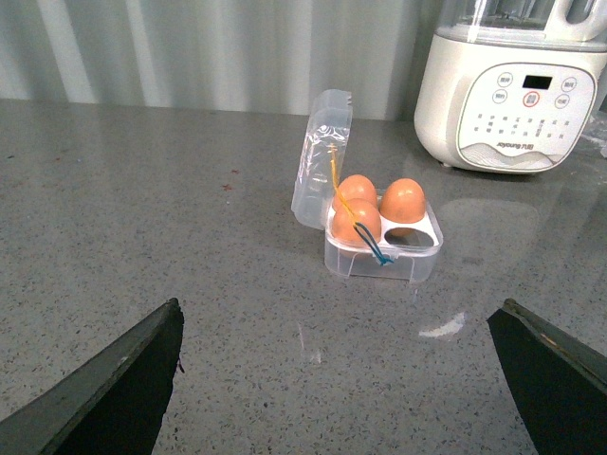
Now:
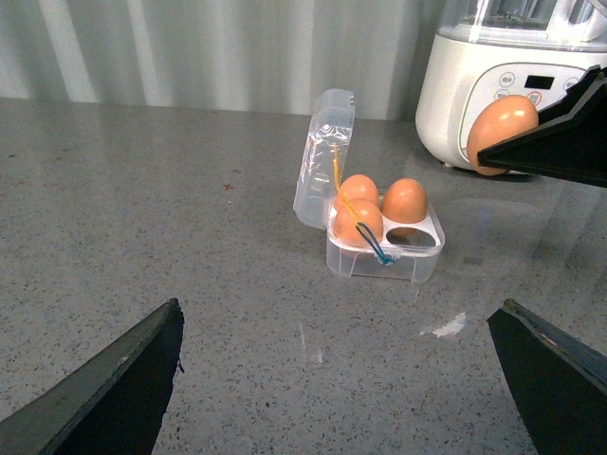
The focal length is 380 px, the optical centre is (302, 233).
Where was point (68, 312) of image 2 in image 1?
[67, 313]
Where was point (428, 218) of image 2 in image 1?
[426, 218]
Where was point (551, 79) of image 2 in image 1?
[549, 78]
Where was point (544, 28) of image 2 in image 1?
[542, 28]
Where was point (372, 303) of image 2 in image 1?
[370, 303]
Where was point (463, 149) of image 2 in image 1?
[461, 149]
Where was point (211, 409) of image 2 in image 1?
[209, 409]
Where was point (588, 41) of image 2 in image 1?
[586, 40]
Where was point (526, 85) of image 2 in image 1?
[524, 85]
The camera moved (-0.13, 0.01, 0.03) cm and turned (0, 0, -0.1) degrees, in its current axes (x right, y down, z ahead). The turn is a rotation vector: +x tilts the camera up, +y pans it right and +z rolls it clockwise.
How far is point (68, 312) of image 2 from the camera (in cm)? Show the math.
Match in image 1: (67, 313)
Lens distortion: small
Without the rotation = (67, 313) rotated by (0, 0, 0.1) degrees = (67, 313)
Shift in x = 67 − 68 = -1 px, too small to triangulate
Estimated depth ≈ 27.3 cm
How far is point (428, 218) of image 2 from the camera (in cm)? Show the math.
Match in image 1: (426, 218)
Lens distortion: small
Without the rotation = (426, 218) rotated by (0, 0, 0.1) degrees = (426, 218)
Shift in x = 426 − 428 = -2 px, too small to triangulate
Estimated depth ≈ 34.6 cm
